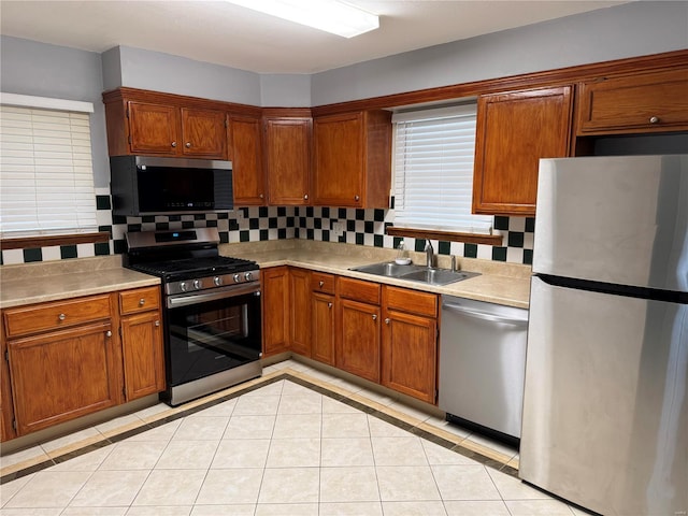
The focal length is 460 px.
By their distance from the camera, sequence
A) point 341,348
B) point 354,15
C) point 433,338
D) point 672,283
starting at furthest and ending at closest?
point 341,348 → point 433,338 → point 354,15 → point 672,283

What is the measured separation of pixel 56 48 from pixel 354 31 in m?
2.05

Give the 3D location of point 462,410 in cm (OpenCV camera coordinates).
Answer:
(74, 94, 287)

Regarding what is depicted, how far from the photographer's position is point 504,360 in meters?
2.63

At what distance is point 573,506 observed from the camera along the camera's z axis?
88.4 inches

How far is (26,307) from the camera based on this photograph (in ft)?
8.50

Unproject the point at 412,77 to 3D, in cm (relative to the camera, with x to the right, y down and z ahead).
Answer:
(49, -128, 329)

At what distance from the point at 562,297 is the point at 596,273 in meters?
0.19

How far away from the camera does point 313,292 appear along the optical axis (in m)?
3.75

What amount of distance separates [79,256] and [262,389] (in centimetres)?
165

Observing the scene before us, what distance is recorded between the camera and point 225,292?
11.2 ft

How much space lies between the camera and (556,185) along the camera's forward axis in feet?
6.93

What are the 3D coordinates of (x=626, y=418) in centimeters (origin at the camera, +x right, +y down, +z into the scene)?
(123, 70, 201)

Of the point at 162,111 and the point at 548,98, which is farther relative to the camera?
the point at 162,111

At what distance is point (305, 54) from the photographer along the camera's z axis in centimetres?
336

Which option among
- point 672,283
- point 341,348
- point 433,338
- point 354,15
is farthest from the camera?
point 341,348

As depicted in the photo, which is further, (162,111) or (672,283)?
(162,111)

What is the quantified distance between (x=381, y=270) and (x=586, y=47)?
77.7 inches

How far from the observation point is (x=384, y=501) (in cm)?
227

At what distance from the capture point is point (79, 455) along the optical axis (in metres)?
2.67

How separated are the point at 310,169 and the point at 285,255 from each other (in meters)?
0.80

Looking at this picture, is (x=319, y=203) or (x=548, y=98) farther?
(x=319, y=203)

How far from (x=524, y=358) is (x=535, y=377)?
10.6 inches
